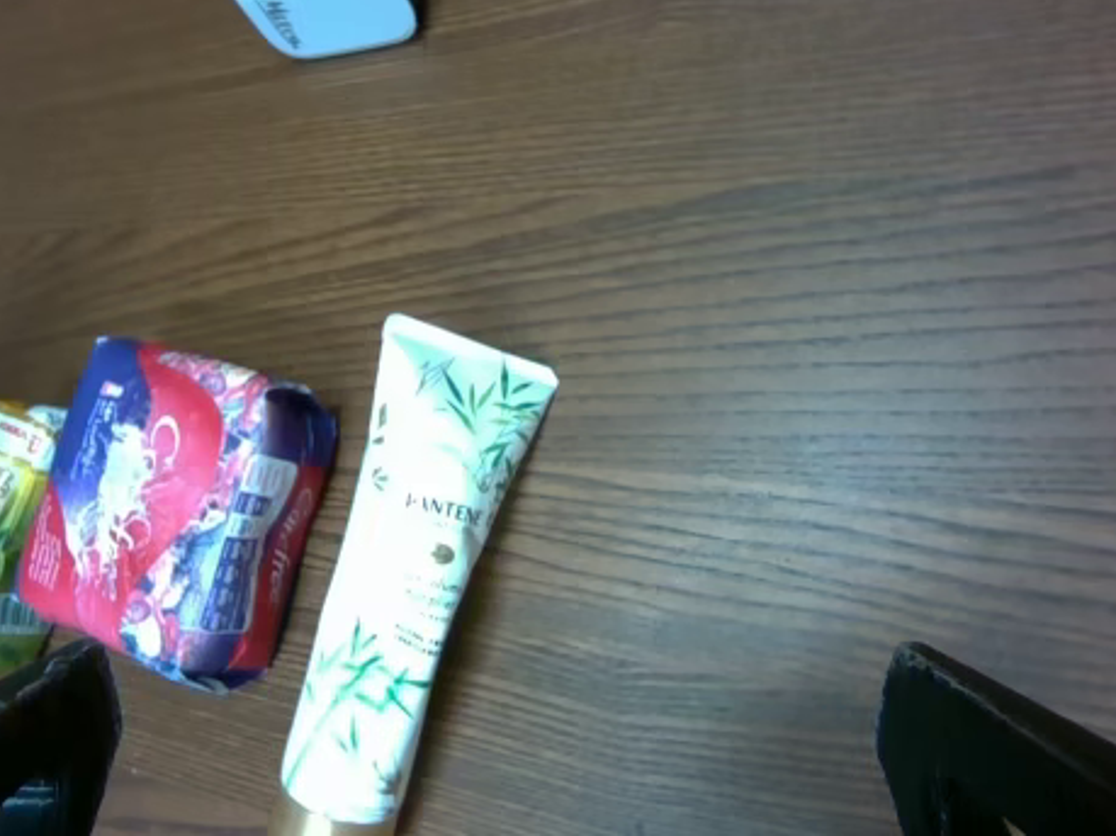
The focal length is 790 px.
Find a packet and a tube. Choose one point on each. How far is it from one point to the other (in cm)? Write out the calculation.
Packet: pixel (195, 448), depth ≈ 31.2 cm
Tube: pixel (460, 402), depth ≈ 30.4 cm
Gap across the image ≈ 10.7 cm
Depth gap = 31.2 − 30.4 = 0.8 cm
Straight-line distance = √(gap across the image² + depth gap²) = √(10.7² + 0.8²) = 10.7 cm
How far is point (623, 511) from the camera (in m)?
0.313
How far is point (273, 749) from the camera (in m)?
0.349
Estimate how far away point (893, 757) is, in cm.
9.1
